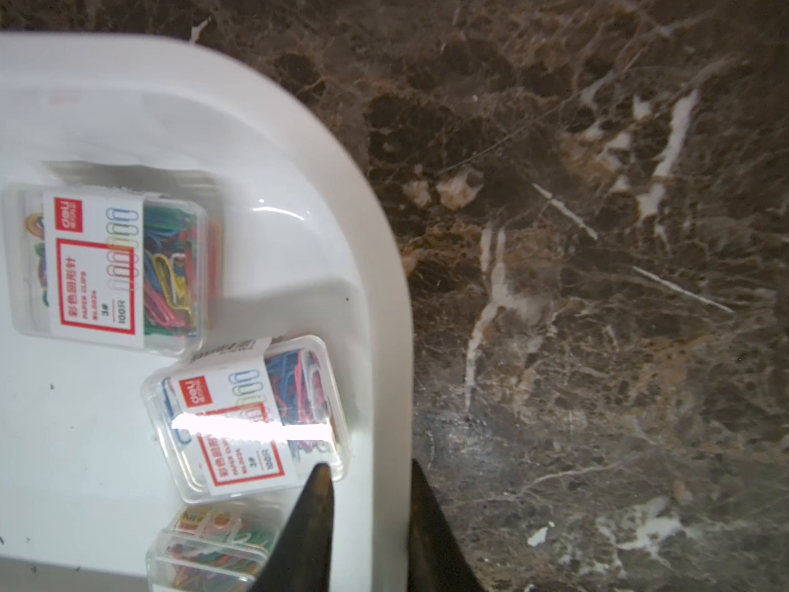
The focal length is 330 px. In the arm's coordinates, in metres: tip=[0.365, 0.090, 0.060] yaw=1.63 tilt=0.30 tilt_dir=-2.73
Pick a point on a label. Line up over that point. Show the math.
Label: pixel (94, 229)
Going straight down, the gripper lands at: (366, 483)
Error right in the image ~ -0.092 m
Error up in the image ~ 0.067 m
Image right, in the arm's axes = (cos(yaw), sin(yaw)) = (cos(1.63), sin(1.63)) = (-0.059, 0.998)
Image up, in the arm's axes = (-sin(yaw), cos(yaw)) = (-0.998, -0.059)
Move = error right * image right + error up * image up = -0.092 * (-0.059, 0.998) + 0.067 * (-0.998, -0.059) = (-0.061, -0.096) m
Goal = tip + move = (0.365, 0.090) + (-0.061, -0.096) = (0.304, -0.006) m
Distance to move = sqrt((-0.061)**2 + (-0.096)**2) = 0.114 m
Lined up before the move (within 0.02 m)? 0.114 >= 0.02, so no
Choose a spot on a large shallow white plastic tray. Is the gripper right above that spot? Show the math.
Large shallow white plastic tray: pixel (31, 473)
Going straight down, the gripper lands at: (366, 483)
Error right in the image ~ -0.170 m
Error up in the image ~ -0.044 m (as if seen from straight overhead; perspective puts the point's pixel above the landing spot)
Image right, in the arm's axes = (cos(yaw), sin(yaw)) = (cos(1.63), sin(1.63)) = (-0.059, 0.998)
Image up, in the arm's axes = (-sin(yaw), cos(yaw)) = (-0.998, -0.059)
Move = error right * image right + error up * image up = -0.170 * (-0.059, 0.998) + (-0.044) * (-0.998, -0.059) = (0.054, -0.167) m
Goal = tip + move = (0.365, 0.090) + (0.054, -0.167) = (0.419, -0.077) m
Distance to move = sqrt(0.054**2 + (-0.167)**2) = 0.176 m
Lined up (within 0.02 m)? 0.176 >= 0.02, so no
